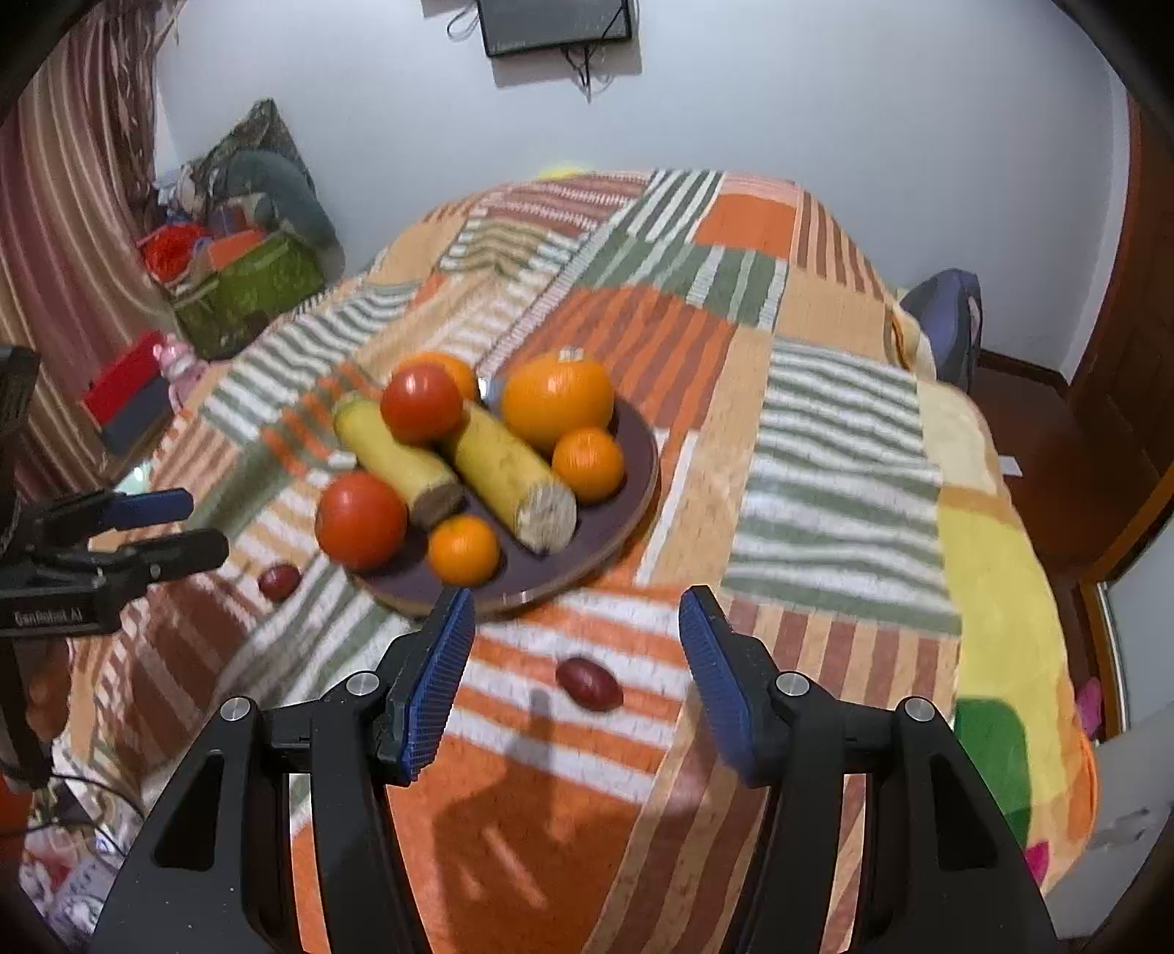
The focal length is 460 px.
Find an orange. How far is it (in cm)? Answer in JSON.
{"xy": [588, 459], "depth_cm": 22.4}
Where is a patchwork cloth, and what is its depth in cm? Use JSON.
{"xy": [833, 492], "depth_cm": 22.2}
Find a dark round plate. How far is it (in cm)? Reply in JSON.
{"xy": [405, 584], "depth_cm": 20.8}
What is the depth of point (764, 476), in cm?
23.5
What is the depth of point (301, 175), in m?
1.067
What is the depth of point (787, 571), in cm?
19.2
